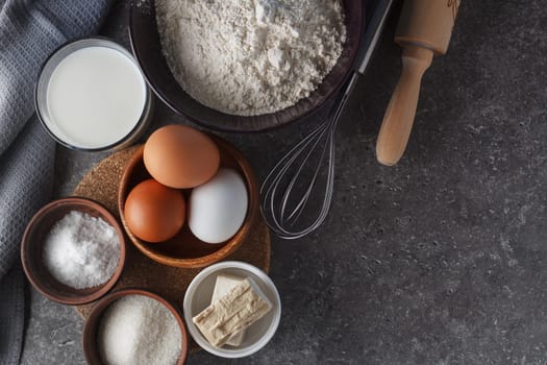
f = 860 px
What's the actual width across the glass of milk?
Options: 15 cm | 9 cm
9 cm
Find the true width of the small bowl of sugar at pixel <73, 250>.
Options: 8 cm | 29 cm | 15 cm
8 cm
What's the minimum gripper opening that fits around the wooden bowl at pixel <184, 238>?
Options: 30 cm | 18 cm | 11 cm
11 cm
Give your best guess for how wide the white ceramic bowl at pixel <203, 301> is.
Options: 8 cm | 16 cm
8 cm
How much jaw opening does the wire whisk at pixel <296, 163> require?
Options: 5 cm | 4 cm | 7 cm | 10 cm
5 cm
